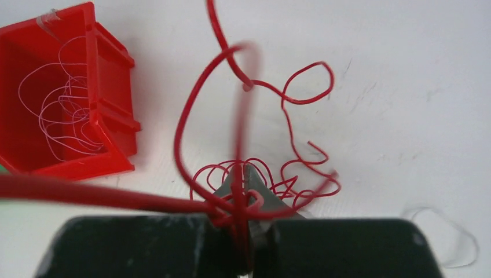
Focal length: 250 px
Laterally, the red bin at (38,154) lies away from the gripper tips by 232 mm left.
